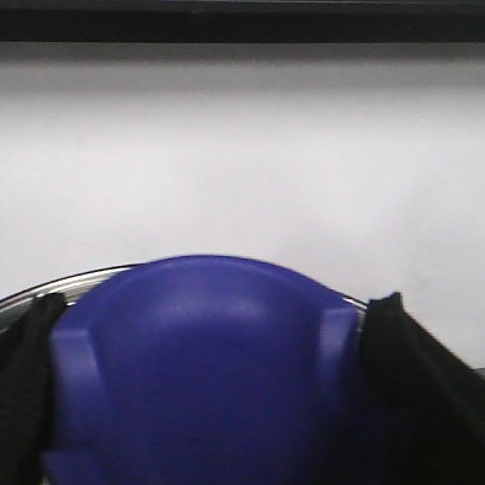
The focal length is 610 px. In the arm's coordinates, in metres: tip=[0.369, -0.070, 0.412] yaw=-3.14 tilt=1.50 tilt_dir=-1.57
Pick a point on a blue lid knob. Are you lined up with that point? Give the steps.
Blue lid knob: at (207, 389)
Going straight down, the gripper lands at: (219, 338)
Error right in the picture ≈ -0.002 m
Error up in the picture ≈ -0.011 m
Picture right, in the arm's axes = (cos(yaw), sin(yaw)) = (cos(-3.14), sin(-3.14)) = (-1.000, -0.002)
Picture up, in the arm's axes = (-sin(yaw), cos(yaw)) = (0.002, -1.000)
Move = error right × picture right + error up × picture up = -0.002 × (-1.000, -0.002) + (-0.011) × (0.002, -1.000) = (0.002, 0.011) m
Target = tip + move = (0.369, -0.070) + (0.002, 0.011) = (0.371, -0.059) m
Distance to move = √(0.002² + 0.011²) = 0.011 m
Lined up (within 0.02 m)? 0.011 < 0.02, so yes
